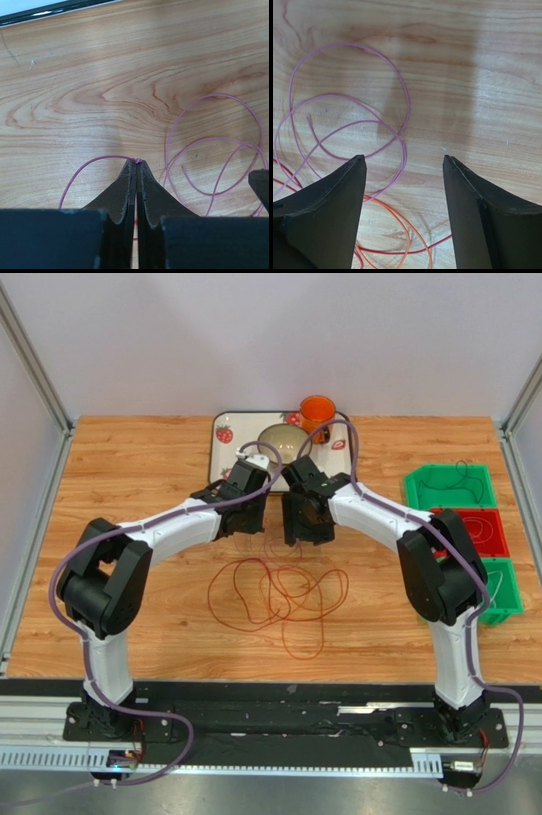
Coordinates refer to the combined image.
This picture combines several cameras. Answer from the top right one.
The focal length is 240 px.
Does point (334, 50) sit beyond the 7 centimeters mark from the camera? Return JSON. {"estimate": true}
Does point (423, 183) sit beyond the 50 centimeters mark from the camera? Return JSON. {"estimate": false}
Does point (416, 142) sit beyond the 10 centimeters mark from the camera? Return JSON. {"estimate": true}
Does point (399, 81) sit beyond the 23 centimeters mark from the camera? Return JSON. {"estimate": false}
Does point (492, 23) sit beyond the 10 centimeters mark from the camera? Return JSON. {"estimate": true}
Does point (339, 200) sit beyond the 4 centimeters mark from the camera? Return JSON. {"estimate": true}
